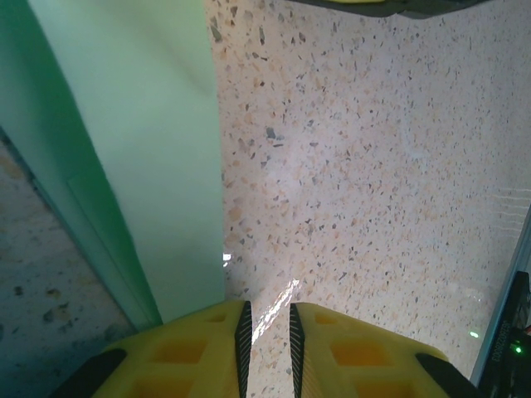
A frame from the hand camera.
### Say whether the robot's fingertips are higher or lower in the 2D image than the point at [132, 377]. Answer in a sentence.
The robot's fingertips are higher in the 2D image.

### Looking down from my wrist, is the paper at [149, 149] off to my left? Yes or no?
Yes.

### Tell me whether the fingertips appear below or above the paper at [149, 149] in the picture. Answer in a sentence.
In the picture, the fingertips are below the paper at [149, 149].

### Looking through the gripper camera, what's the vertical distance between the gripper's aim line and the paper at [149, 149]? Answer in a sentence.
Go 1.9 inches up.

